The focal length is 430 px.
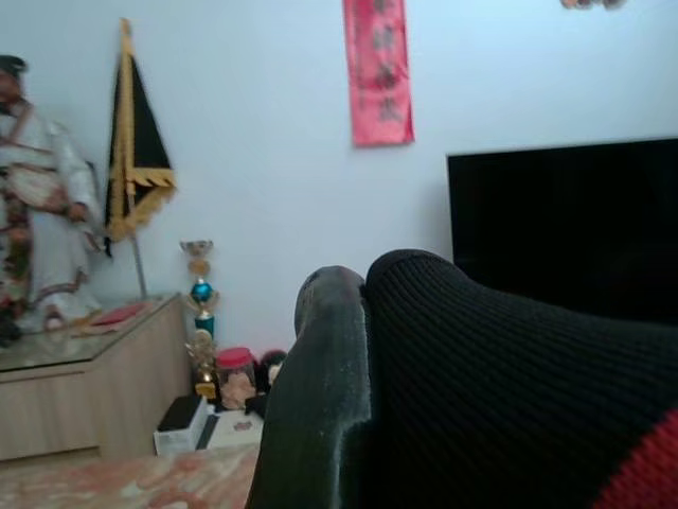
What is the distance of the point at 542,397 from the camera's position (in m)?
0.063

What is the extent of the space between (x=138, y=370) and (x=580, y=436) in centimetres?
106.2

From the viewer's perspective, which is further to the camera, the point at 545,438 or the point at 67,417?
the point at 67,417

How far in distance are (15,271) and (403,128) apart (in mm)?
1110

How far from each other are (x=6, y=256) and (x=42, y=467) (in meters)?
0.577

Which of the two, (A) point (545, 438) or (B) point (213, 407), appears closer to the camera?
(A) point (545, 438)

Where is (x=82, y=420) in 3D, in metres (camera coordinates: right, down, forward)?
(-0.483, 0.309, 0.797)

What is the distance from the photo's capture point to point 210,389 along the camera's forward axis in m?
1.234

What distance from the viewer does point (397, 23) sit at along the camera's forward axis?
125.1 cm

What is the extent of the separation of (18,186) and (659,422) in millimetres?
1372

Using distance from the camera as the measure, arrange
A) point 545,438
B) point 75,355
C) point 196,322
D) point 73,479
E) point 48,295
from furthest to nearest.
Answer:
point 196,322 > point 48,295 > point 75,355 > point 73,479 > point 545,438

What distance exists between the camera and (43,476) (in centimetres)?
70.7

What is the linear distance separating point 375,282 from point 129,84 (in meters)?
1.402

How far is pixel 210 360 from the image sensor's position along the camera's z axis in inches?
49.54

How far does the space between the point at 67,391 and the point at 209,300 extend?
0.552m

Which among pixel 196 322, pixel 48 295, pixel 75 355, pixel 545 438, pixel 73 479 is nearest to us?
pixel 545 438

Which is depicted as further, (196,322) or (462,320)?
(196,322)

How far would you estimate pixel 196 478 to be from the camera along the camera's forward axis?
2.079 feet

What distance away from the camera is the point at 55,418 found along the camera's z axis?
0.792 m

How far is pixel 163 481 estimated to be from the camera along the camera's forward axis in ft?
2.083

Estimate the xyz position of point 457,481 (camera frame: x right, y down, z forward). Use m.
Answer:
(0.017, 0.034, 0.063)

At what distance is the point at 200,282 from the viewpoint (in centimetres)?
132.2

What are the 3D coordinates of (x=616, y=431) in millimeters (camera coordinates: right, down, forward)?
(36, 23, 56)
